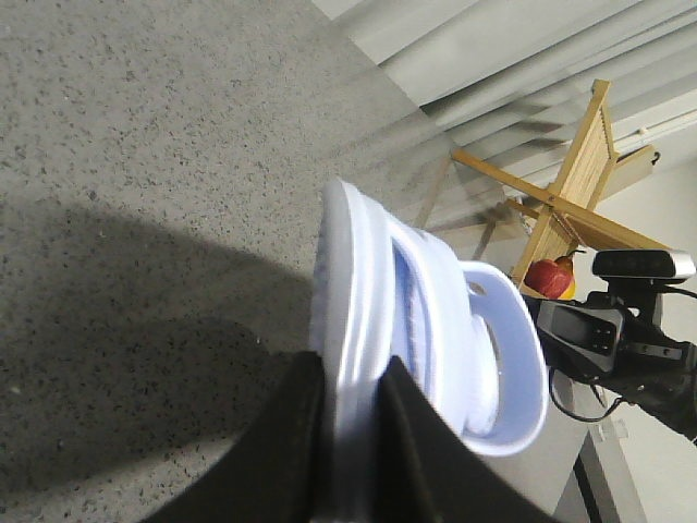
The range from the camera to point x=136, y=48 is 11.8 inches.
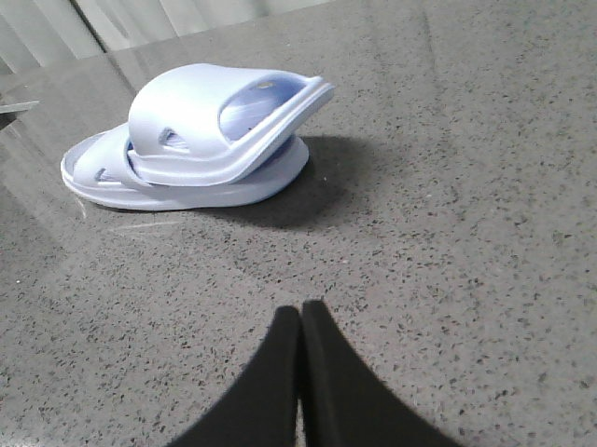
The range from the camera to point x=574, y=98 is 11.2 inches.
